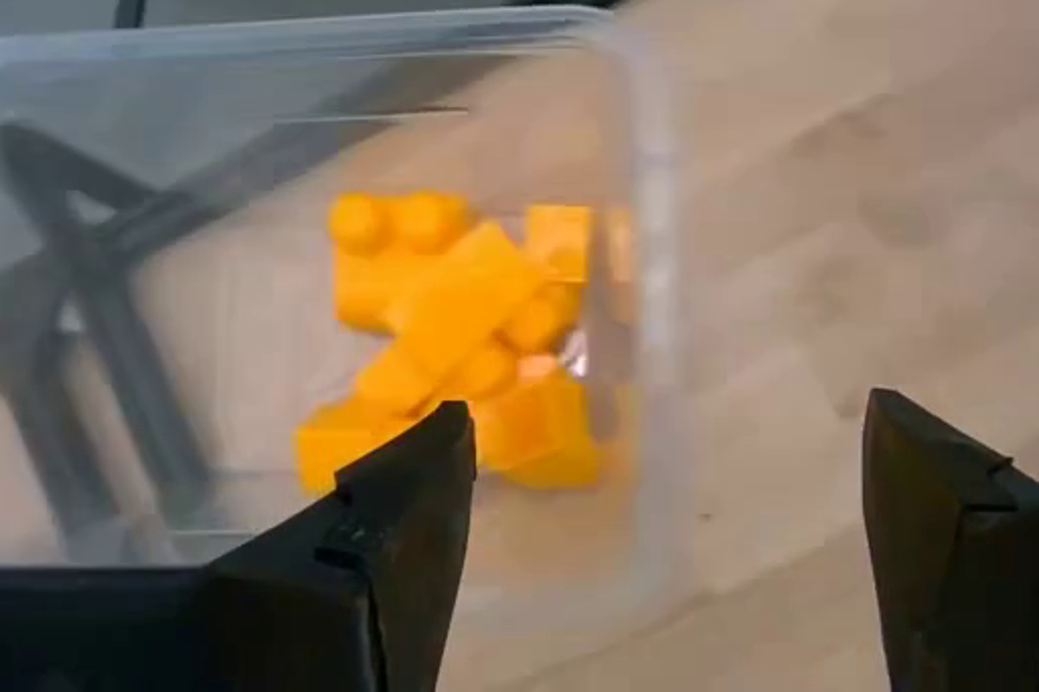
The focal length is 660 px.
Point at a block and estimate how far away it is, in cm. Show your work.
Location: (557, 223)
Endpoints: (553, 273), (559, 204)
Apparent size = √((559 - 553)² + (273 - 204)²) = 69 px
Actual size ≈ 3.4 cm
Distance = focal length × actual size / apparent size = 660 × 3.4 / 69 = 32.5 cm
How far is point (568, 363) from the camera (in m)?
0.34
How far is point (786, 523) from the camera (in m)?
0.33
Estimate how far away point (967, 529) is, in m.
0.07
